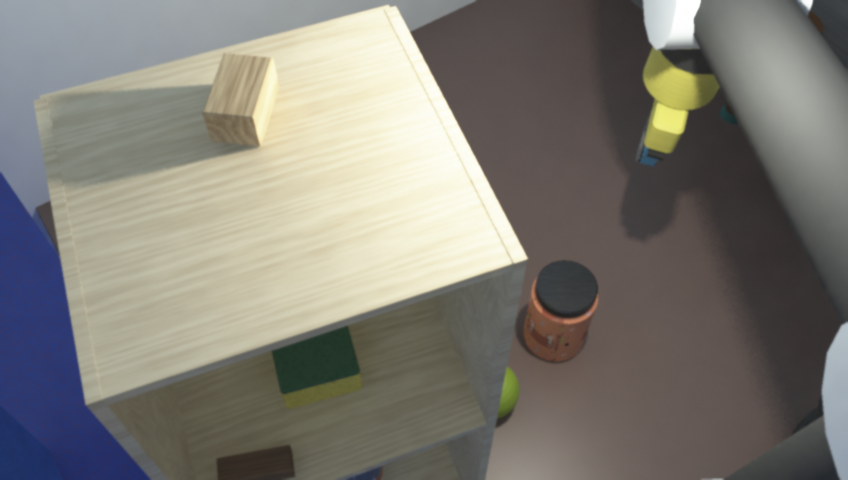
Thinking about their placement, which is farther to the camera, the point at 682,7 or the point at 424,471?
the point at 424,471

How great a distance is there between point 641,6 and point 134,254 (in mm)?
1087

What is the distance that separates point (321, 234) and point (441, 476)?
526 mm

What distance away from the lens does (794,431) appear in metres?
0.982

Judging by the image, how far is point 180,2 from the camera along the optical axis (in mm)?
1062

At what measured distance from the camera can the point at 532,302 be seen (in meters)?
0.973

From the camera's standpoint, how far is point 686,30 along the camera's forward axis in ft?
2.304

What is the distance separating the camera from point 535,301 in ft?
3.170

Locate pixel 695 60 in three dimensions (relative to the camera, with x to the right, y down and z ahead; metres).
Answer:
(0.242, -0.160, 0.762)

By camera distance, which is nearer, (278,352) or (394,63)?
(394,63)

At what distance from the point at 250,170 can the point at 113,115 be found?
0.106 metres

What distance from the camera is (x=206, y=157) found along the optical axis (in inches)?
21.39

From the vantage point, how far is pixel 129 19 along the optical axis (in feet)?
3.402

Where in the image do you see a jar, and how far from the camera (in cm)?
(560,310), 94.0 cm

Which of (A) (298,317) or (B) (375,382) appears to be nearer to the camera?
(A) (298,317)

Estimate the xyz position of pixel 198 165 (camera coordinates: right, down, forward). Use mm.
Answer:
(-143, -47, 540)

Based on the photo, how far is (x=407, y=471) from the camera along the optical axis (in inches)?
37.79

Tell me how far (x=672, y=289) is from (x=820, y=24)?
1.218 ft
